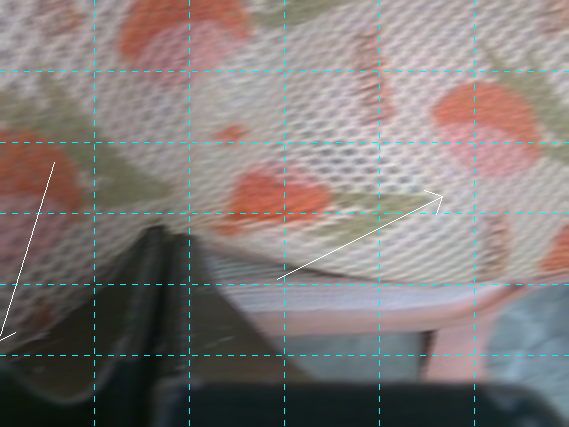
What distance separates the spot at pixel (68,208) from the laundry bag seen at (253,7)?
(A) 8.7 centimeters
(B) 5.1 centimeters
B
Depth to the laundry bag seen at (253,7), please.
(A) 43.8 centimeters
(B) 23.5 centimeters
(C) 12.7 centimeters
C
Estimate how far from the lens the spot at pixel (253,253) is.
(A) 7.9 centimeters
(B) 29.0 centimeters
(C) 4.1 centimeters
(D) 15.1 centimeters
D
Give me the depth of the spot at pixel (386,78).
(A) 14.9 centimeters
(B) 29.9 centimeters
A
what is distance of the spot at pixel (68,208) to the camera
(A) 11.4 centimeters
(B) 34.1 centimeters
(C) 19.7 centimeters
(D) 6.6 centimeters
A
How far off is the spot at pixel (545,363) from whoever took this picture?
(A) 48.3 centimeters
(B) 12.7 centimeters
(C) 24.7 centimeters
C
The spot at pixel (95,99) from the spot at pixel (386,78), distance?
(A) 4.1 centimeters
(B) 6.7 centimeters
B
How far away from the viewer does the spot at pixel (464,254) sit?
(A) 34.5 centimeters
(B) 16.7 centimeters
B
